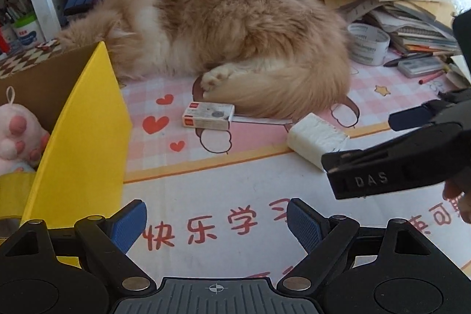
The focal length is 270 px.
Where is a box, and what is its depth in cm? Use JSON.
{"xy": [215, 116], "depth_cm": 30.4}
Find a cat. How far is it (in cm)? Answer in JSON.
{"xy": [268, 48], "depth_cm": 33.0}
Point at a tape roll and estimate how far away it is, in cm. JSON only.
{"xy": [368, 48], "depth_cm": 37.2}
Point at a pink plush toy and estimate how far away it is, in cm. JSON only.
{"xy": [15, 139], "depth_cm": 23.5}
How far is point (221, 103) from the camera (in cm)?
32.1
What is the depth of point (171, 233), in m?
0.222
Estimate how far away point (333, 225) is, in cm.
9.6
